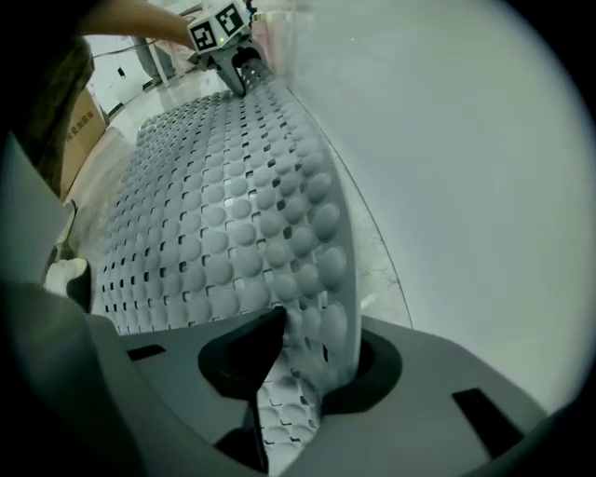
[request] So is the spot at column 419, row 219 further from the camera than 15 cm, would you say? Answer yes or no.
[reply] No.
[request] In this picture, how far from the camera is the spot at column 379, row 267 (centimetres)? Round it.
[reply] 13
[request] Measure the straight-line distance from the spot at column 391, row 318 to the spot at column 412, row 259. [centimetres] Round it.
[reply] 7
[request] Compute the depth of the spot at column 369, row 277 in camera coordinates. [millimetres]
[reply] 136
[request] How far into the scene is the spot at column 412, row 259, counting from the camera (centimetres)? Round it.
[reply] 10
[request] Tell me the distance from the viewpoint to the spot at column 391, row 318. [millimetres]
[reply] 120
